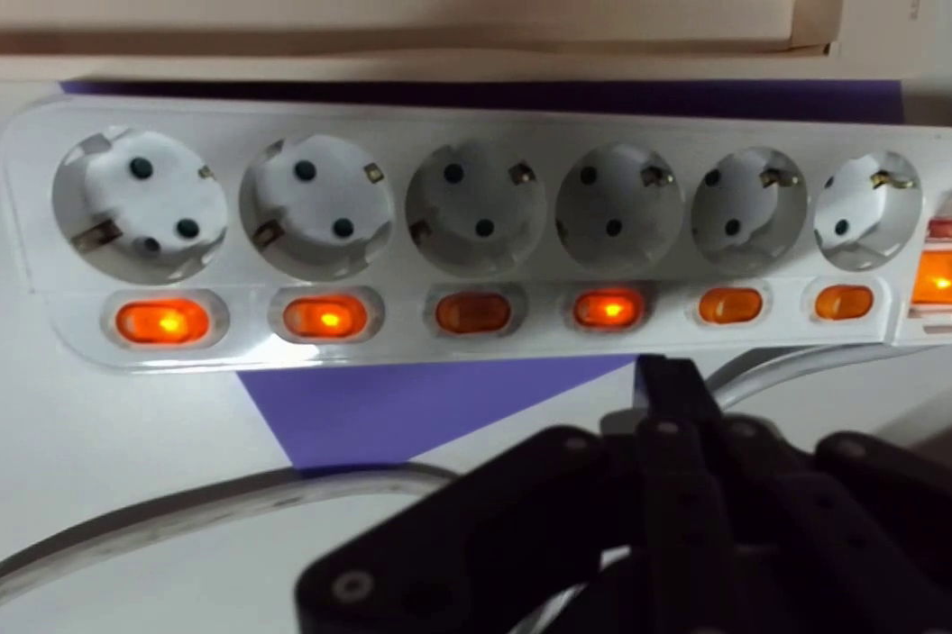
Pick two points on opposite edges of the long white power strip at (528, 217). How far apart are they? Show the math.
Real size: about 7.2 cm
Edges: (524, 357), (532, 113)
Size in pixels = sqrt((532 - 524)^2 + (357 - 113)^2) = 244 px
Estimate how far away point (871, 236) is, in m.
0.231
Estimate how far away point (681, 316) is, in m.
0.212
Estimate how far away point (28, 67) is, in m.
0.161
